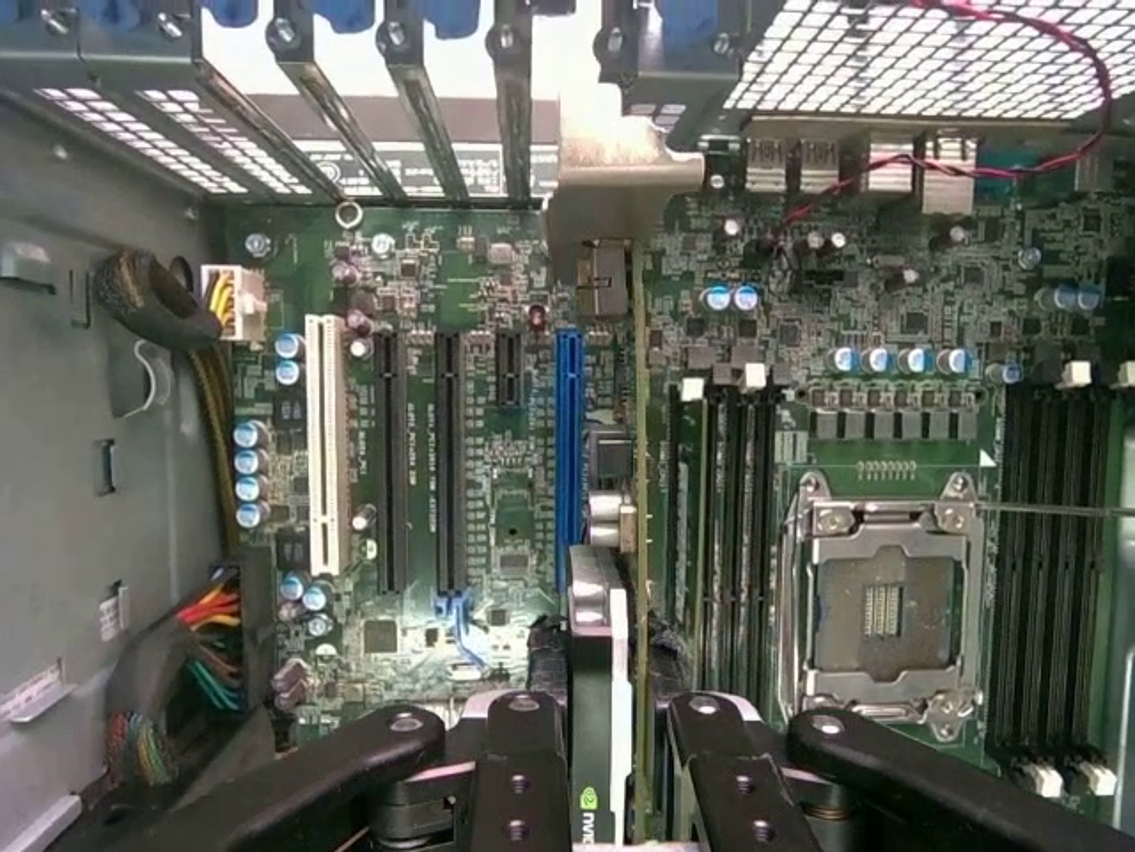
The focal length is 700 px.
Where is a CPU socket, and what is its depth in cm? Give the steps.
Pixel: (880, 590)
Opposite edges: (779, 607), (981, 607)
Size in the image = 981 - 779 = 202 px
Physical size ≈ 7.7 cm
Depth = focal length × physical size / size in the image = 700 × 7.7 / 202 = 26.7 cm
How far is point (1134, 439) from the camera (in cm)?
25.4
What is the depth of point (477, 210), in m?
0.24
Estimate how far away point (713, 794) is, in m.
0.08
